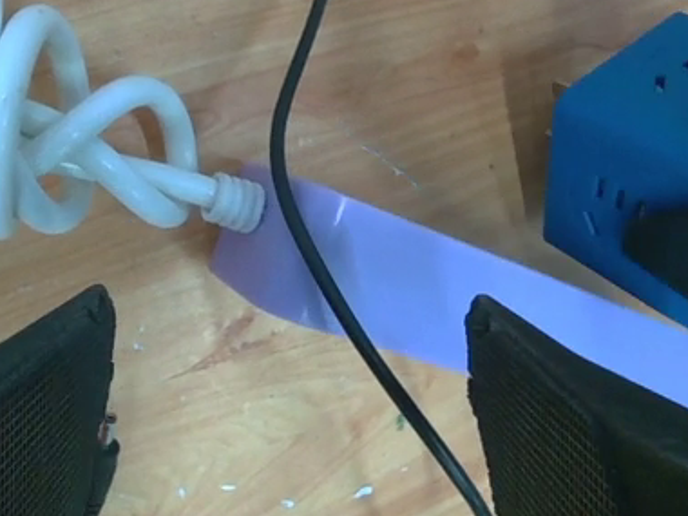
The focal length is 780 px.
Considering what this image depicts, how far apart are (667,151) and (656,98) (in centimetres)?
1.9

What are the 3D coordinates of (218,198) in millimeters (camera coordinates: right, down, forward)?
(-29, -14, 178)

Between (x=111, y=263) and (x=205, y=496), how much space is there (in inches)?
2.95

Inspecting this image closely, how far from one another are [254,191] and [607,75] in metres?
0.105

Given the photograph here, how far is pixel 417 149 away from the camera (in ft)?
0.780

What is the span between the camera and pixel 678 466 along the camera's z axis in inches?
2.96

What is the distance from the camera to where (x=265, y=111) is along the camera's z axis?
0.212 meters

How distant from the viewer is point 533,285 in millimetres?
204

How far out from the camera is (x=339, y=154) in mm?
226

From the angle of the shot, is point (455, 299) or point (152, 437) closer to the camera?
point (455, 299)

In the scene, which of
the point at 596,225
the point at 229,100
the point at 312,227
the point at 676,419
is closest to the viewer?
the point at 676,419

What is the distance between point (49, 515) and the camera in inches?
4.58

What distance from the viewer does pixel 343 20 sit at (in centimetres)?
21.8

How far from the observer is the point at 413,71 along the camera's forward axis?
9.13 inches

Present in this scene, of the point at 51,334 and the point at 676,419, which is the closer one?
the point at 676,419

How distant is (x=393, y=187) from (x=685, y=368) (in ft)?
0.328

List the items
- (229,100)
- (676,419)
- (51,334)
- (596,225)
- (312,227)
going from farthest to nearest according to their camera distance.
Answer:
(596,225) > (229,100) > (312,227) > (51,334) > (676,419)

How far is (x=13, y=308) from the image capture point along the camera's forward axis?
19.1 centimetres

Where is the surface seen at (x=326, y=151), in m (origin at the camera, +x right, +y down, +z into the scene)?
(-0.005, -0.031, 0.223)

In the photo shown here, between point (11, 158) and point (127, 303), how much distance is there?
2.86 inches

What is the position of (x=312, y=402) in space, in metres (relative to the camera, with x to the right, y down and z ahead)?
(-0.010, 0.043, 0.237)
